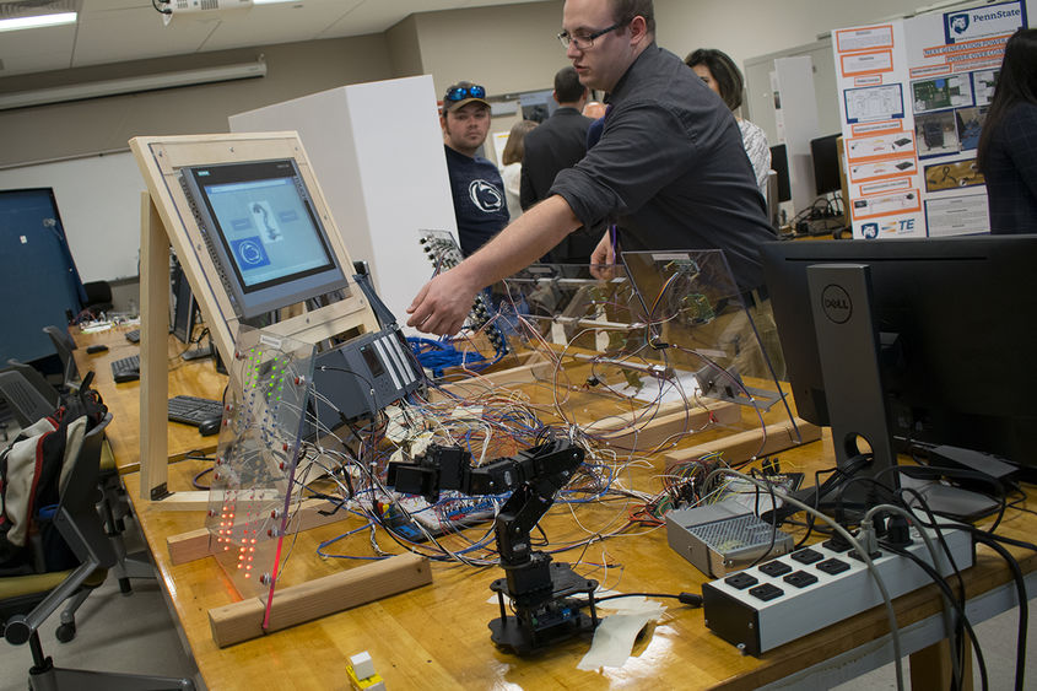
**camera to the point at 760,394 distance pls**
approx. 227.7 centimeters

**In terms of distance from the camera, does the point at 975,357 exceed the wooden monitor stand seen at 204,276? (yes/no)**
no

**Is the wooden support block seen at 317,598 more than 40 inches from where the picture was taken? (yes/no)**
yes

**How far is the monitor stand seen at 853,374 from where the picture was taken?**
approx. 185.6 centimeters

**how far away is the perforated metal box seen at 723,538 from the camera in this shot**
approx. 183.0 centimeters

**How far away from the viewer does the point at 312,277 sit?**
approx. 264.9 centimeters

